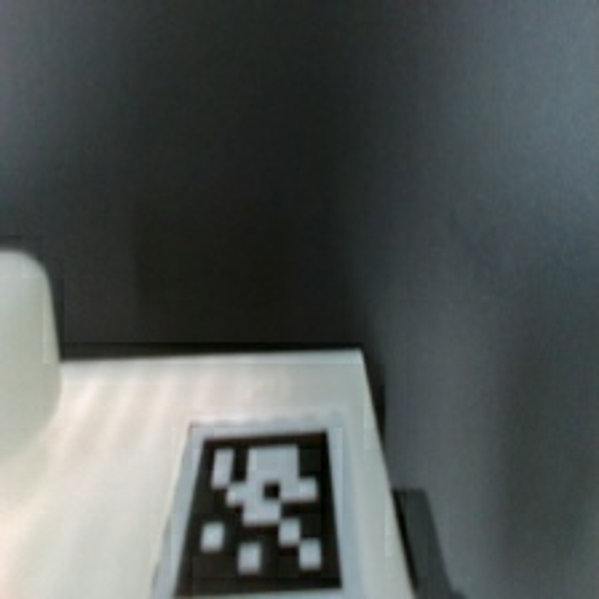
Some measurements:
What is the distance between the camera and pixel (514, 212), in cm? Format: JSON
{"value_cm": 7.9}
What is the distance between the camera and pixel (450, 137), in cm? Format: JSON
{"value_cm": 7.6}
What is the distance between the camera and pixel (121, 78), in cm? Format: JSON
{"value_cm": 7.3}
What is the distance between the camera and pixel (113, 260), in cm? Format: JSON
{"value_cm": 7.9}
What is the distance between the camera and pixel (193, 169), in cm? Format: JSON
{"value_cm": 7.6}
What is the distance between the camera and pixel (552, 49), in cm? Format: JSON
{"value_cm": 7.3}
